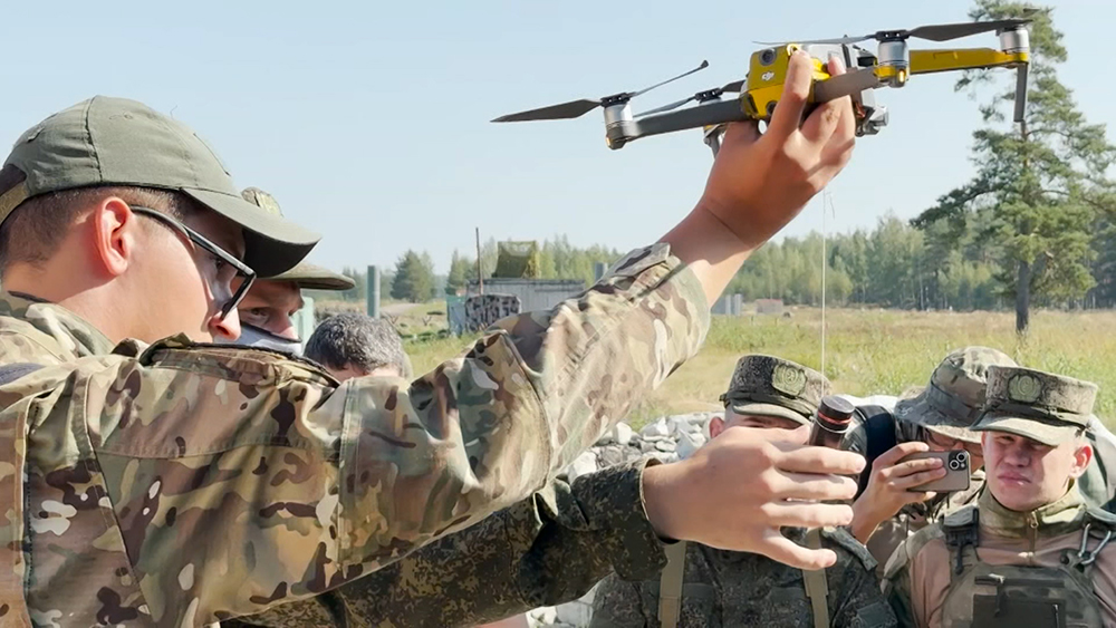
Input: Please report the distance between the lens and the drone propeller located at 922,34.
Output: Roughly 135.5 cm.
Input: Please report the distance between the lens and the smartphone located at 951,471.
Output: Roughly 244.1 cm.
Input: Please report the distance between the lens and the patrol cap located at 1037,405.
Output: Roughly 244.3 cm.
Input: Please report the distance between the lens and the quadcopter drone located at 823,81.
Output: Roughly 124.4 cm.
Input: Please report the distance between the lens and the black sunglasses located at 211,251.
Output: Roughly 142.6 cm.
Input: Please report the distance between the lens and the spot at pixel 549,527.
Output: Roughly 151.4 cm.
